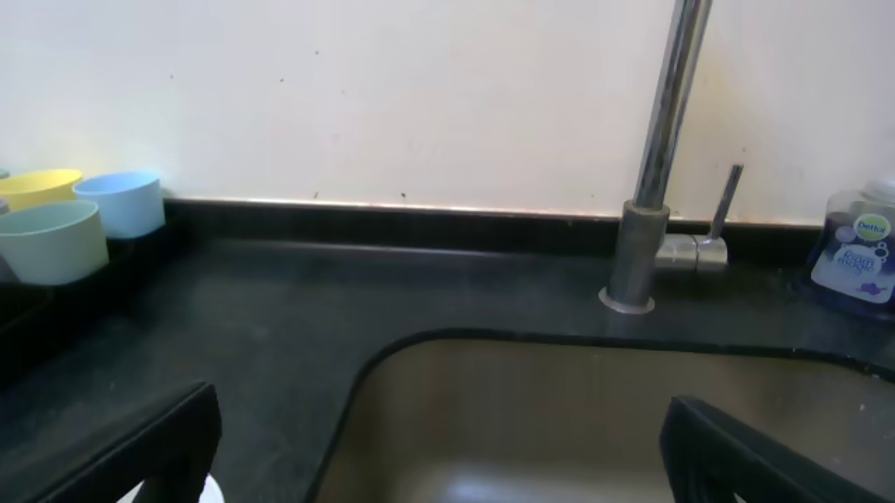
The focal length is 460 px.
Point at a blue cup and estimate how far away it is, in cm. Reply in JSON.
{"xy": [126, 193], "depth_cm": 44.2}
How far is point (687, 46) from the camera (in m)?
0.323
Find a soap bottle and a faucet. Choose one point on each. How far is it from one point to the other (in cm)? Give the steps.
Soap bottle: pixel (849, 278), depth ≈ 41.4 cm
Faucet: pixel (648, 250), depth ≈ 38.7 cm
Gap in the image plane ≈ 19.8 cm
Depth gap = 41.4 - 38.7 = 2.7 cm
Total distance = sqrt(gap in the image plane^2 + depth gap^2) = sqrt(19.8^2 + 2.7^2) = 20.0 cm
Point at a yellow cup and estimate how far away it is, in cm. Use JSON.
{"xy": [38, 187], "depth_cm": 47.2}
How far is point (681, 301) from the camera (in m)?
0.427
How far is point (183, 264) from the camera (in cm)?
48.3
